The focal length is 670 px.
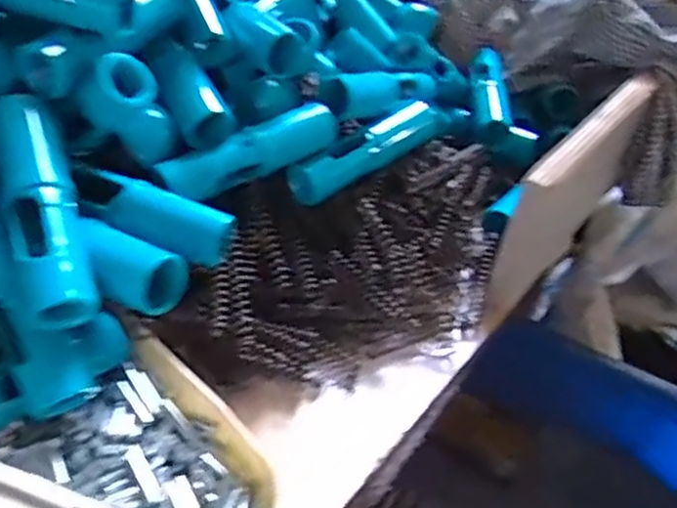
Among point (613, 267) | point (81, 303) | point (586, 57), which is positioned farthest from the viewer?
point (613, 267)

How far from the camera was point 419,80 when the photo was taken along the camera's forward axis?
1.686 ft

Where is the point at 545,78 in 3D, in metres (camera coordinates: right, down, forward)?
(0.190, -0.161, 0.618)

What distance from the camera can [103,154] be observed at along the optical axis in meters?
0.392

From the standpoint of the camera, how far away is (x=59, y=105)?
0.351 m

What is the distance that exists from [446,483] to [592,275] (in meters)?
0.272

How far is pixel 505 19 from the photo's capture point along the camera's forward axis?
62.9 cm

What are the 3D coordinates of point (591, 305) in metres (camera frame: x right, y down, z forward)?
(0.258, 0.052, 0.688)

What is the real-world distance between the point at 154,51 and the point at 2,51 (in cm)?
9.8

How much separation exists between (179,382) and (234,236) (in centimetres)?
9.8

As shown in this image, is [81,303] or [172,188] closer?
[81,303]

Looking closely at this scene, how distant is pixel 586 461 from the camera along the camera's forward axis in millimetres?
698

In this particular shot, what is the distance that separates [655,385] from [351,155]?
36.4cm

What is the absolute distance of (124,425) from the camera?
334mm

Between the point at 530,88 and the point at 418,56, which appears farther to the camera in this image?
the point at 530,88

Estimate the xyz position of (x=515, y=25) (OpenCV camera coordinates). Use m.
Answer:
(0.167, -0.215, 0.635)

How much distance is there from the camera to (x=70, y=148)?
386mm

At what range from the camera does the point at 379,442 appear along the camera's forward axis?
387 millimetres

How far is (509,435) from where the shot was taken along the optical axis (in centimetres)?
70.7

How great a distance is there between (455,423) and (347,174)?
37.2 centimetres

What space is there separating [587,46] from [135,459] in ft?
1.669

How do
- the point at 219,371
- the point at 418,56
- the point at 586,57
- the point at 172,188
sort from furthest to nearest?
the point at 586,57
the point at 418,56
the point at 219,371
the point at 172,188
